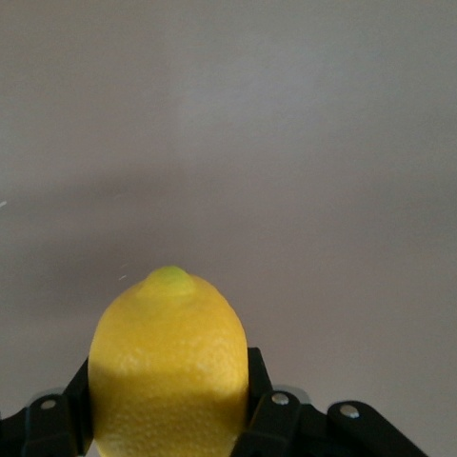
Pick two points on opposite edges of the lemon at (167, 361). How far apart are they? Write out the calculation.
Actual size ≈ 5.6 cm
Edge pixels: (89, 361), (247, 361)
Size in pixels = 247 − 89 = 158 px
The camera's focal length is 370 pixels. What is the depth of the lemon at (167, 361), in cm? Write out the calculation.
Distance = focal length × actual size ÷ size in pixels = 370 × 5.6 ÷ 158 = 13.1 cm
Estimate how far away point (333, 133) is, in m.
0.405
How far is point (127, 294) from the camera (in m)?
0.145
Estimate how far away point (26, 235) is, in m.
0.426
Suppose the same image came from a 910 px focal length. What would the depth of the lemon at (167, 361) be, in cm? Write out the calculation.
Distance = focal length × actual size ÷ size in pixels = 910 × 5.6 ÷ 158 = 32.3 cm
